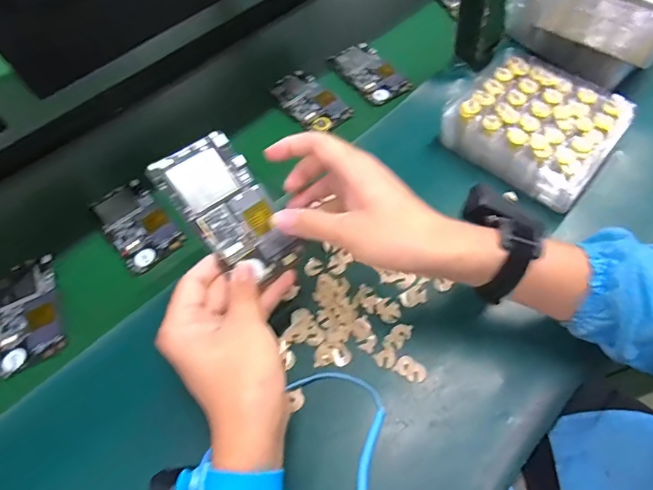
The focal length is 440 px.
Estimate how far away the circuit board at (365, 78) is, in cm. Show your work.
Opposite edges: (343, 50), (396, 98)
Physical size: about 10.1 cm
Apparent size = sqrt((396 - 343)^2 + (98 - 50)^2) = 72 px
Distance from the camera = focal length * physical size / apparent size = 440 * 10.1 / 72 = 61.7 cm
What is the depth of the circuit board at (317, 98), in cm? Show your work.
Opposite edges: (280, 78), (338, 126)
Physical size: about 10.1 cm
Apparent size = sqrt((338 - 280)^2 + (126 - 78)^2) = 75 px
Distance from the camera = focal length * physical size / apparent size = 440 * 10.1 / 75 = 59.3 cm
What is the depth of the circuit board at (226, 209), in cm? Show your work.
Opposite edges: (182, 148), (283, 273)
Physical size: about 13.3 cm
Apparent size = sqrt((283 - 182)^2 + (273 - 148)^2) = 161 px
Distance from the camera = focal length * physical size / apparent size = 440 * 13.3 / 161 = 36.3 cm
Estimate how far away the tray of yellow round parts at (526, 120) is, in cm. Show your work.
Opposite edges: (470, 85), (603, 163)
Physical size: about 18.1 cm
Apparent size = sqrt((603 - 470)^2 + (163 - 85)^2) = 154 px
Distance from the camera = focal length * physical size / apparent size = 440 * 18.1 / 154 = 51.7 cm
